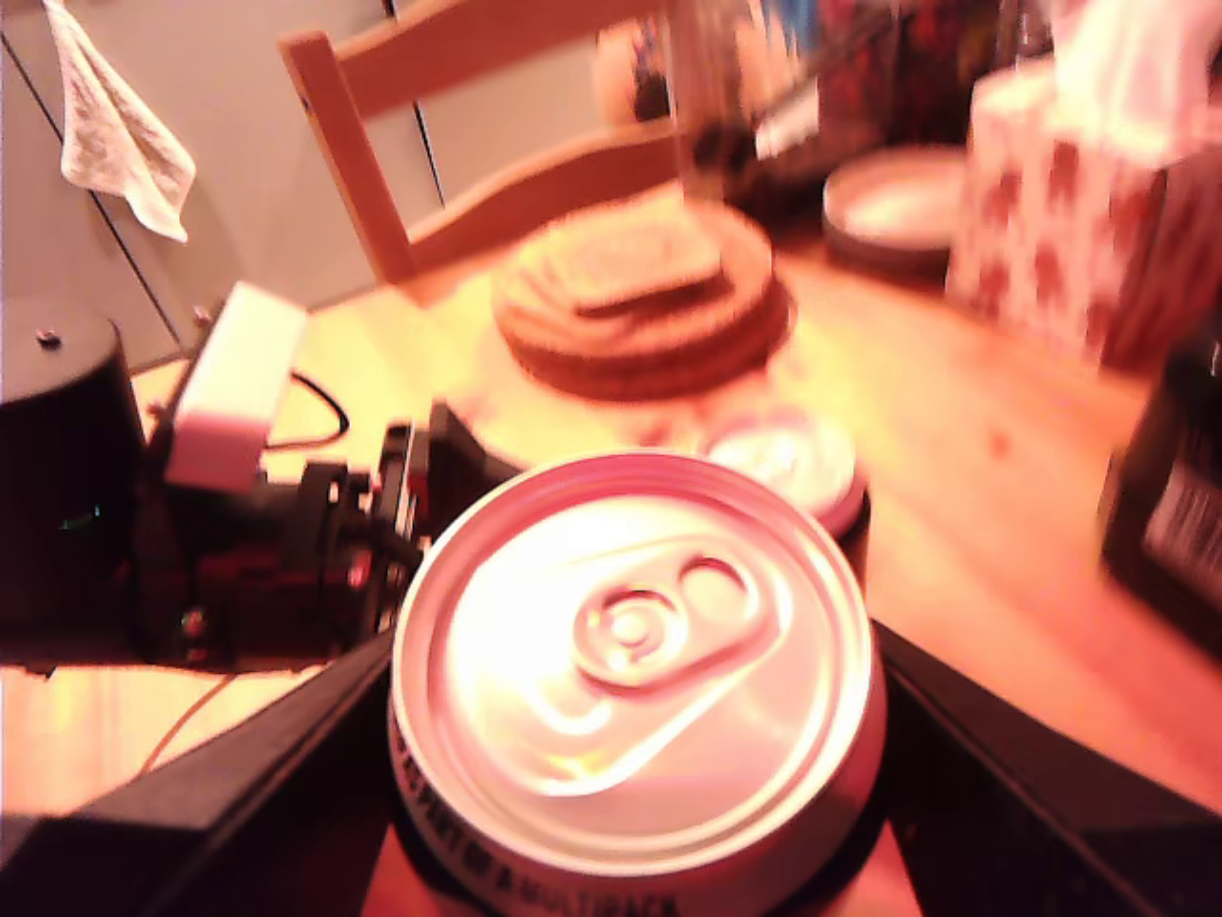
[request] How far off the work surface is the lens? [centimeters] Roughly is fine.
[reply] The camera is at 31 cm.
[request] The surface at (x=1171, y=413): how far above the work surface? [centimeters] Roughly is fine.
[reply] It's 9 cm up.
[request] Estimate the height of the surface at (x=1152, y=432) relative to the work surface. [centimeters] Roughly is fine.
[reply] It's 8 cm up.
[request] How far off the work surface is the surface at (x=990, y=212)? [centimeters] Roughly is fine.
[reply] It's 7 cm up.
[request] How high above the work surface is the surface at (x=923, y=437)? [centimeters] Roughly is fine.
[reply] It's 0 cm up.
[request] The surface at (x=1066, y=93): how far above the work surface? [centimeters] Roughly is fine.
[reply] Its height is 13 cm.
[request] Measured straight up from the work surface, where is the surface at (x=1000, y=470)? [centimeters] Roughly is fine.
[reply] Its height is 0 cm.
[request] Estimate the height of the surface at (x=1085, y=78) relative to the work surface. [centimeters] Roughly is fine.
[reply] It's 13 cm up.
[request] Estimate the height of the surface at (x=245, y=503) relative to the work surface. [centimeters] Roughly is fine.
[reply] It's 13 cm up.
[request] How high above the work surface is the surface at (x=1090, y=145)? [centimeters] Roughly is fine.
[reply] Its height is 12 cm.
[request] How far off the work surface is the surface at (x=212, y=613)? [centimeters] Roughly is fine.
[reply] It's 12 cm up.
